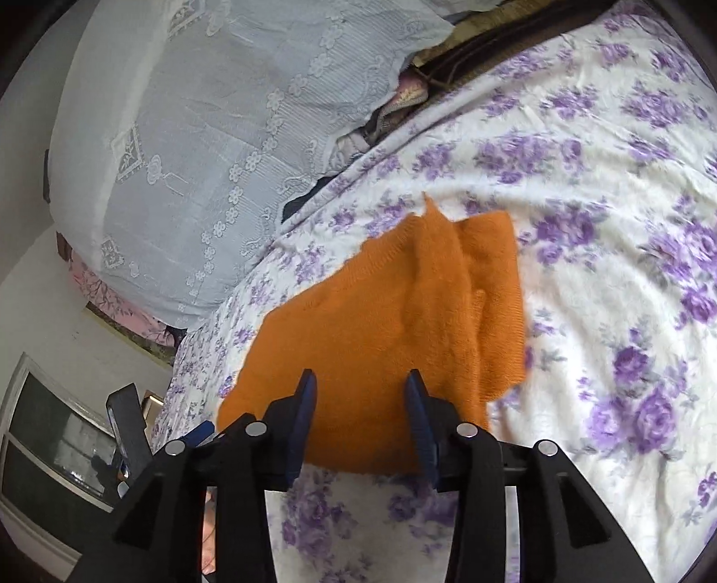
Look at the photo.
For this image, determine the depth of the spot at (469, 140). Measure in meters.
0.22 meters

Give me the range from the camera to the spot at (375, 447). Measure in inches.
5 inches

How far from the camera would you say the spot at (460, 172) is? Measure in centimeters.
23 centimeters

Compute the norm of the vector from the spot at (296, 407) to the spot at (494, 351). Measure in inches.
3 inches

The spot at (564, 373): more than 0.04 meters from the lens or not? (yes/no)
yes

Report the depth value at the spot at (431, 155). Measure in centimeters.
26 centimeters

